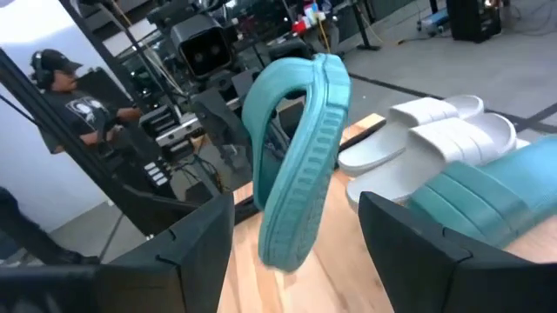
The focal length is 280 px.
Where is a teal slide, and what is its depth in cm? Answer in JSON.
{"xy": [292, 176], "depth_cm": 13.2}
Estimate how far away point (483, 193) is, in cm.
28.8
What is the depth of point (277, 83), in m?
0.186
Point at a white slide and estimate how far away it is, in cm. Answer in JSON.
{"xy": [473, 140], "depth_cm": 37.3}
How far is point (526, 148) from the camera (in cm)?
34.7
